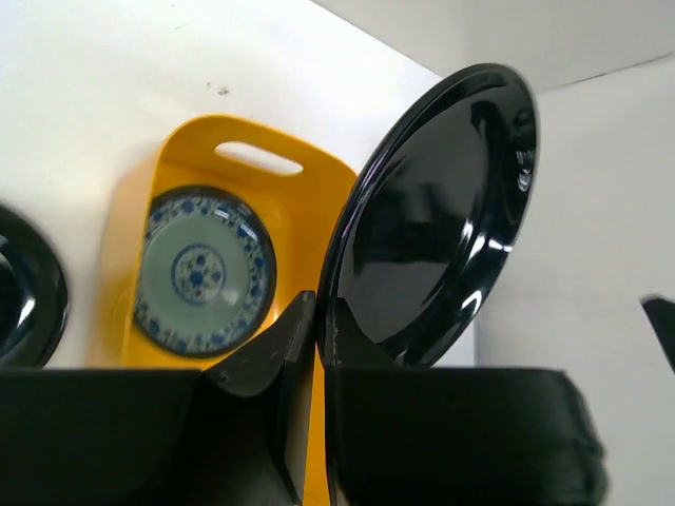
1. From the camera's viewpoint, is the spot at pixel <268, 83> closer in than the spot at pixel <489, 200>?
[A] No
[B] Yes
A
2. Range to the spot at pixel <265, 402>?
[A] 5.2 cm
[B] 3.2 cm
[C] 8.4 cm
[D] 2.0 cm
A
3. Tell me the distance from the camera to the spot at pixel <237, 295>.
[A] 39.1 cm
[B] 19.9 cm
A
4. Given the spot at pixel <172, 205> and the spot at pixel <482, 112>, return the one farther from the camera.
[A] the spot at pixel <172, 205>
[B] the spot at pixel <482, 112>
A
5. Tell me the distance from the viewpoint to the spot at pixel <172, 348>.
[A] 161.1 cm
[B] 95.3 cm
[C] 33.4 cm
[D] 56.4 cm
C
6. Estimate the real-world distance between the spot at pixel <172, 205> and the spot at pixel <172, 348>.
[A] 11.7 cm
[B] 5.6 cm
A
